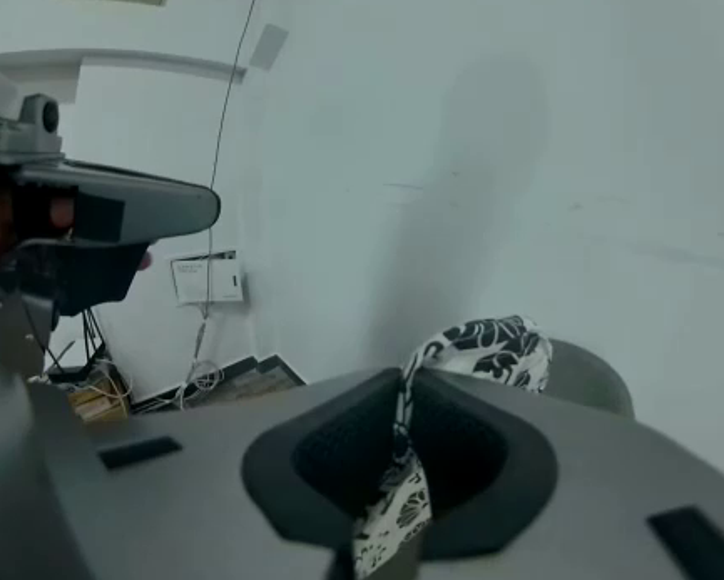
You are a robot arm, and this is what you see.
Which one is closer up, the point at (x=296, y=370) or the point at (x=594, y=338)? point at (x=594, y=338)
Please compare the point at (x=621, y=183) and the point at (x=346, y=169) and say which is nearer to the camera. point at (x=621, y=183)
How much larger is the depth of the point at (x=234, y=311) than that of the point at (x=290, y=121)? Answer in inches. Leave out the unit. 16.7
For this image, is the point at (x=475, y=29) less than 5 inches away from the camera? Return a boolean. false
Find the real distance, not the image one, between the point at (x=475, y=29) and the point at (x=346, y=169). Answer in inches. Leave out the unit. 18.2
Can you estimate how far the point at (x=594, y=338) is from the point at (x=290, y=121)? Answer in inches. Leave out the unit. 42.2
